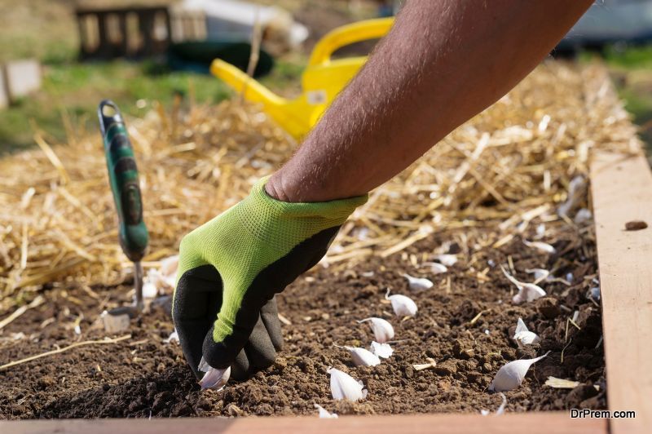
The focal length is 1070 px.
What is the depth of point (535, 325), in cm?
89.8
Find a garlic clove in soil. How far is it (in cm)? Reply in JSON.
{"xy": [513, 374], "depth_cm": 80.6}
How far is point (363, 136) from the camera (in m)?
0.743
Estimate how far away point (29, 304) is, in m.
1.125
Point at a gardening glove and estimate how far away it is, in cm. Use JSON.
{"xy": [247, 276], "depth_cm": 79.5}
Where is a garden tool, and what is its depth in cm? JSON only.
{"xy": [124, 197], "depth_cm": 95.5}
